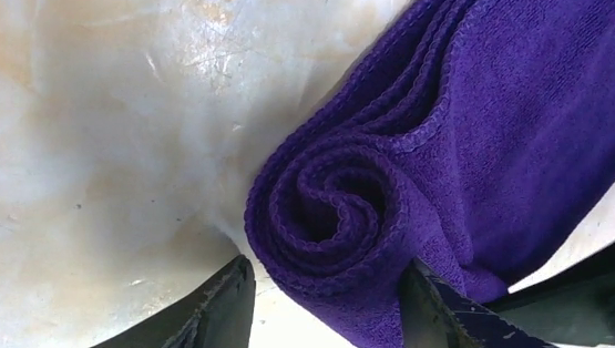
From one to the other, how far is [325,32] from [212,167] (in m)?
0.048

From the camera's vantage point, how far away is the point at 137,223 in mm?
126

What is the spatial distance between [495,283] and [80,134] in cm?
17.5

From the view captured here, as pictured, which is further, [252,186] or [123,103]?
[252,186]

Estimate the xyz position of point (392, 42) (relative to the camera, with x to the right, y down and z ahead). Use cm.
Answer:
(2.5, -3.8, 14.0)

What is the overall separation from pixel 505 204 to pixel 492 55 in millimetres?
65

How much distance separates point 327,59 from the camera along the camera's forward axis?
0.447ft

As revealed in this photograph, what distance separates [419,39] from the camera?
0.472ft

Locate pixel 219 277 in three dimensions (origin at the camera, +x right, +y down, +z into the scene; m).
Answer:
(-0.022, 0.026, 0.120)

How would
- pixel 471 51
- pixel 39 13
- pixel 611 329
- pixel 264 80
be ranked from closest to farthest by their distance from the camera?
pixel 39 13 < pixel 264 80 < pixel 471 51 < pixel 611 329

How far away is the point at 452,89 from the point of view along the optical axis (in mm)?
146

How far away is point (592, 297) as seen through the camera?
0.188 metres

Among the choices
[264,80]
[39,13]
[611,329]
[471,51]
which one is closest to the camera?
[39,13]

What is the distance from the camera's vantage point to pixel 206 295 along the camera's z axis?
106 millimetres

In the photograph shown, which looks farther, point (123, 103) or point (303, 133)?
point (303, 133)

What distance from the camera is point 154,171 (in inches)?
4.83

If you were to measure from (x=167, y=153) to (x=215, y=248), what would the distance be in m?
0.035

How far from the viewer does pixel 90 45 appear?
0.339 feet

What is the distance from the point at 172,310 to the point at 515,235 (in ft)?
0.523

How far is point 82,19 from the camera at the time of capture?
0.101 meters

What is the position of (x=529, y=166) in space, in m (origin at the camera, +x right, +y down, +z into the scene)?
(0.090, -0.003, 0.191)

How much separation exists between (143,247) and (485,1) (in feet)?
0.400

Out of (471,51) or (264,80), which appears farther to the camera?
(471,51)
